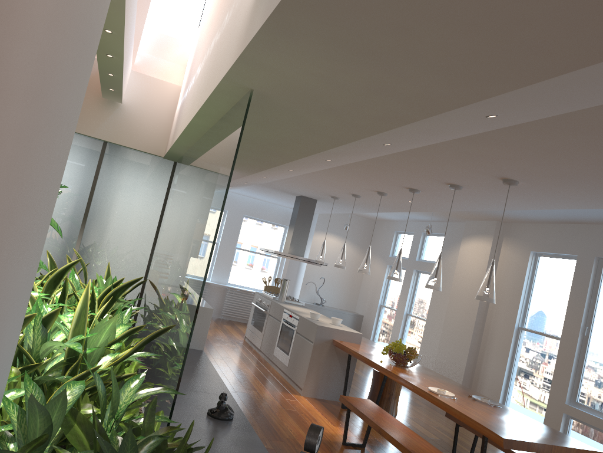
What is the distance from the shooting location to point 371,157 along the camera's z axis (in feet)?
14.6

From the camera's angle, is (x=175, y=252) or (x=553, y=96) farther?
(x=175, y=252)

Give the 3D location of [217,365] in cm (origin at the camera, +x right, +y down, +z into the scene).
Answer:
(-104, 173, 650)

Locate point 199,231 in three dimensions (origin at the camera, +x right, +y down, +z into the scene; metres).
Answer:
(-0.59, 0.03, 2.99)

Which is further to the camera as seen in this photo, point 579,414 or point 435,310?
point 435,310

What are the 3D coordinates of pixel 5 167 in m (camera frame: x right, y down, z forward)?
(-0.86, -0.17, 1.52)

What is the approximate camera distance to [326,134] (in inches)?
121

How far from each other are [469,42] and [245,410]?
13.9 ft

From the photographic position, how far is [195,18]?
7.26 metres

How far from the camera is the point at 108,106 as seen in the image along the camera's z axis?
5.61 metres

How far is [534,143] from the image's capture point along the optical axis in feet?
10.3

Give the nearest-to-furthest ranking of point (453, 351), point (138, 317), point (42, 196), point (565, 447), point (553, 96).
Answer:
point (42, 196)
point (553, 96)
point (565, 447)
point (138, 317)
point (453, 351)

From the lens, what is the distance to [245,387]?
580cm

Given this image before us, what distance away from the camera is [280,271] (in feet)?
36.1

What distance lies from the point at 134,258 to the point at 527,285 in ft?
16.2

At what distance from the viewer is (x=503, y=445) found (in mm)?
3366

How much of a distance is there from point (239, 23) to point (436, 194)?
142 inches

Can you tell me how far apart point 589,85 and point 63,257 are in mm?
5206

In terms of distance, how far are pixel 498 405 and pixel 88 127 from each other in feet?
15.9

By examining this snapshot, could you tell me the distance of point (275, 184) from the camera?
7759 mm

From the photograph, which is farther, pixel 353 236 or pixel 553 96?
pixel 353 236

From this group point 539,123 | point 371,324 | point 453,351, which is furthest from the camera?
point 371,324

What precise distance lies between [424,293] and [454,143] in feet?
19.2
